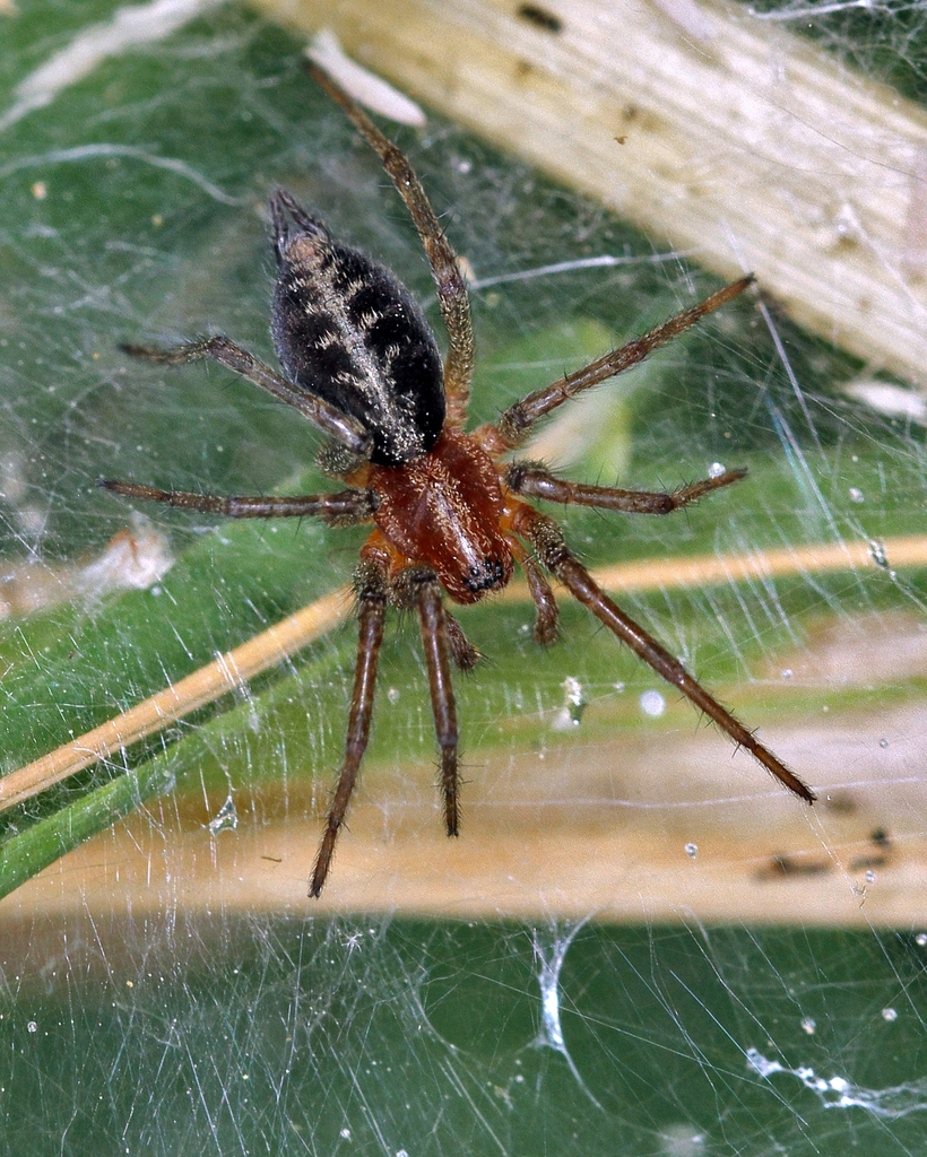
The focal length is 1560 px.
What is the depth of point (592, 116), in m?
0.025
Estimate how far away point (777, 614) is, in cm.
2.2
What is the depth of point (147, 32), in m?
0.027
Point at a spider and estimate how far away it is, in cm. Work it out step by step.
Pixel: (431, 466)
Edge pixels: (309, 66), (807, 801)
Apparent span = sqrt((807 - 309)**2 + (801 - 66)**2) = 888 px
Real span ~ 1.3 cm
Depth = focal length * real span / apparent span = 1560 * 1.3 / 888 = 2.3 cm
